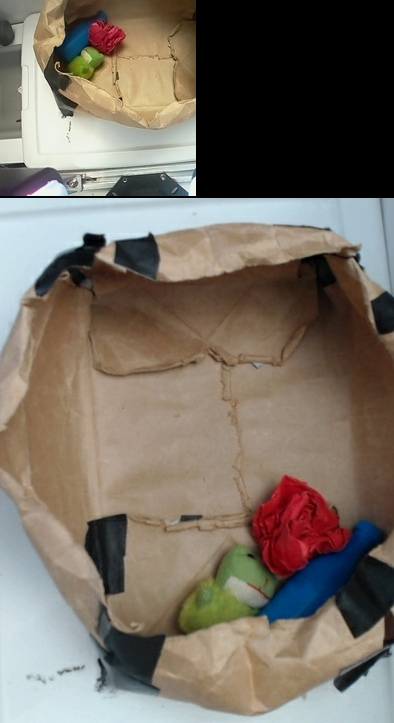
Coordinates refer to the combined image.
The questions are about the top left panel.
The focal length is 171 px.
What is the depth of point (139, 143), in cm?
28.6
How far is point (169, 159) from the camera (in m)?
0.28
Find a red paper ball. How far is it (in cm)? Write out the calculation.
Position in the image: (106, 36)
Opposite edges: (90, 26), (117, 44)
Apparent span = sqrt((117 - 90)^2 + (44 - 26)^2) = 32 px
Real span: about 4.9 cm
Distance from the camera = focal length * real span / apparent span = 171 * 4.9 / 32 = 26.2 cm
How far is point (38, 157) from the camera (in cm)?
28.8
